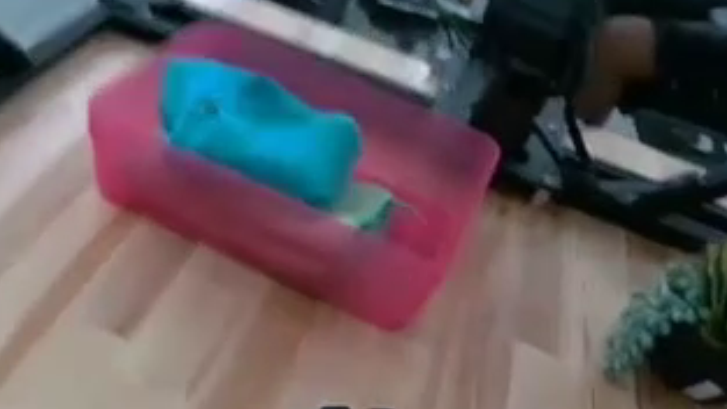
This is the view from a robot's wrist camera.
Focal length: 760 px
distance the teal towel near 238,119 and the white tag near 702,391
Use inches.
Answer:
14 inches
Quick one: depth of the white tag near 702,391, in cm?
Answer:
50 centimetres
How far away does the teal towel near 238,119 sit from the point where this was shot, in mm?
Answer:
484 millimetres
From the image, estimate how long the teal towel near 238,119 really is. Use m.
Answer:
0.14 metres
